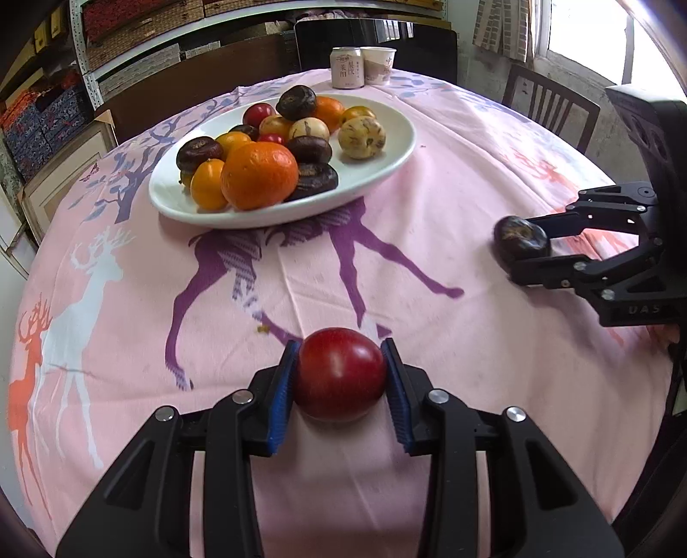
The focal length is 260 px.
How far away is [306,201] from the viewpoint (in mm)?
144

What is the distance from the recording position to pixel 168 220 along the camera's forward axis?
0.654ft

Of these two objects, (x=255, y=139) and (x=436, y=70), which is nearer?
(x=255, y=139)

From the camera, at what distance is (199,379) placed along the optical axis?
0.12m

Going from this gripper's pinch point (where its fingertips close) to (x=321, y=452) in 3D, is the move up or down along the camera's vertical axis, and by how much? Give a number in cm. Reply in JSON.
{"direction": "down", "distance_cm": 4.0}

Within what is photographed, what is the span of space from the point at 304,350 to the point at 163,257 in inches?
5.94

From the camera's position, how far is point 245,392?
0.08 m

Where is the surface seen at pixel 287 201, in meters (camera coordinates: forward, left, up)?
(0.167, 0.035, 0.054)

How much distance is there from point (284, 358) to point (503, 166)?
28.2cm

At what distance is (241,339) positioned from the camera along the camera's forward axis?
135mm

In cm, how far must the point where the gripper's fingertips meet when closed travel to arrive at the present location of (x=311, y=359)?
3.6

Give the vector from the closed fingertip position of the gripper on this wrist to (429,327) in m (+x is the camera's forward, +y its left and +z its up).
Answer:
(0.003, -0.048, 0.011)

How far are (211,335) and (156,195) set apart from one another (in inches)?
5.26

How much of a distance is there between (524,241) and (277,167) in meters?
0.16

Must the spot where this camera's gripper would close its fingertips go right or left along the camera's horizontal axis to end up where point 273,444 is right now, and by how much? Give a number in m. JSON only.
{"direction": "left", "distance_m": 0.019}

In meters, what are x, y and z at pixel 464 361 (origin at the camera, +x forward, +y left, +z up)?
(0.119, -0.064, -0.040)

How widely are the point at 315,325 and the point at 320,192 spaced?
8.7cm

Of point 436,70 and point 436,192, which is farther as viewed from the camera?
point 436,70

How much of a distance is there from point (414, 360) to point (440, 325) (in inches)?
1.00

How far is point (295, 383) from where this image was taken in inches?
3.80

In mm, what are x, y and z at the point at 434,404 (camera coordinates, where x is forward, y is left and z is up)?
(71, -29, -37)

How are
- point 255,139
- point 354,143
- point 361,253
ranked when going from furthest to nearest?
point 255,139 → point 354,143 → point 361,253

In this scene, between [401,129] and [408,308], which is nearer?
[408,308]

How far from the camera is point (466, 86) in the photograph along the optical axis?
1.18m

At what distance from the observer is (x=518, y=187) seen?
0.20m

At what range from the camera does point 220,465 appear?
0.157 feet

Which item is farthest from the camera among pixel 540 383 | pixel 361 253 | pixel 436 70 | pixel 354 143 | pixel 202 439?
pixel 436 70
